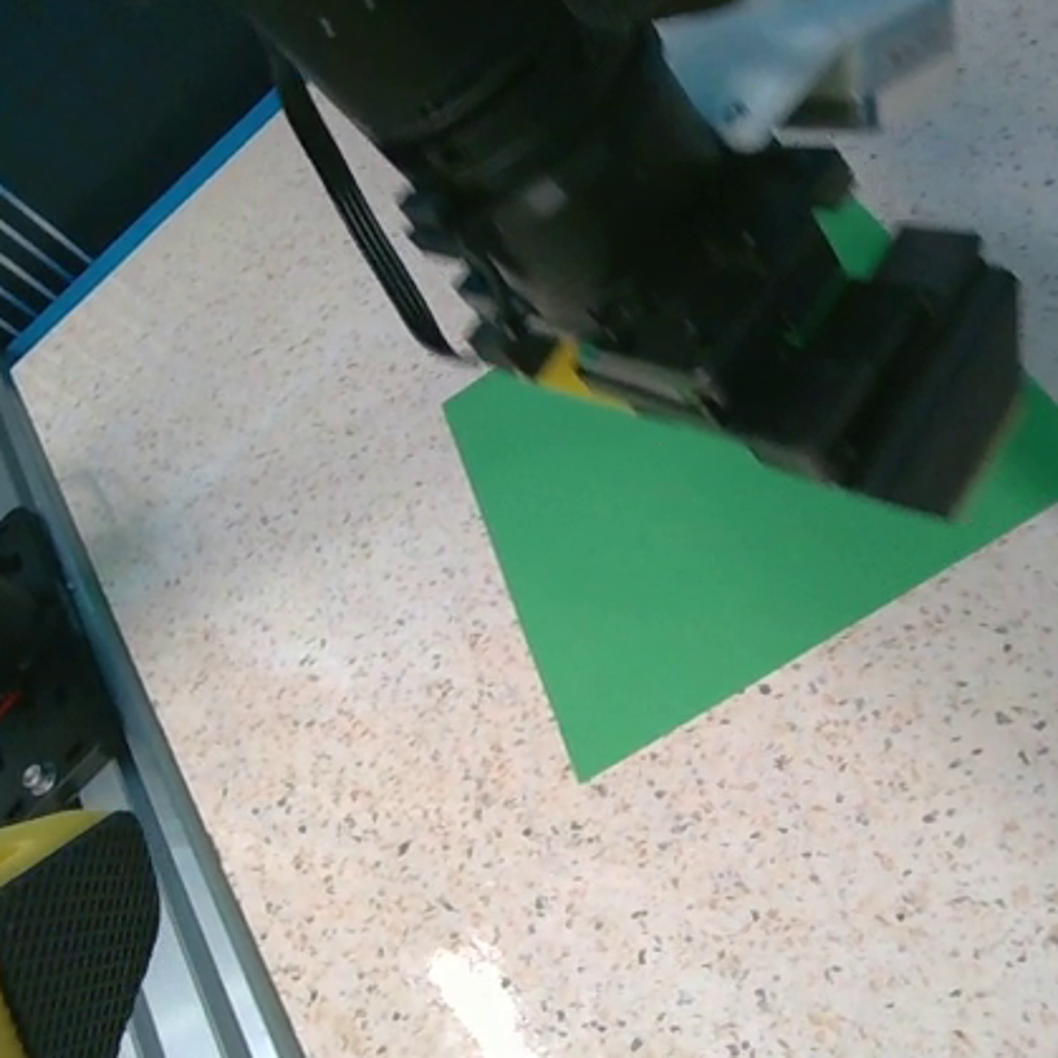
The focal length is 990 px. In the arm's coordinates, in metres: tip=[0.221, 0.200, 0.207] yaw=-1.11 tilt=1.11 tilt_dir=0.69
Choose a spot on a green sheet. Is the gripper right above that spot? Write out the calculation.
Green sheet: at (672, 569)
Going straight down, the gripper lands at: (961, 1042)
Error right in the picture ≈ -0.070 m
Error up in the picture ≈ 0.151 m
Picture right, in the arm's axes = (cos(yaw), sin(yaw)) = (cos(-1.11), sin(-1.11)) = (0.445, -0.896)
Picture up, in the arm's axes = (-sin(yaw), cos(yaw)) = (0.896, 0.445)
Move = error right × picture right + error up × picture up = -0.070 × (0.445, -0.896) + 0.151 × (0.896, 0.445) = (0.104, 0.130) m
Target = tip + move = (0.221, 0.200) + (0.104, 0.130) = (0.325, 0.330) m
Distance to move = √(0.104² + 0.130²) = 0.166 m
Lined up (within 0.02 m)? 0.166 ≥ 0.02, so no
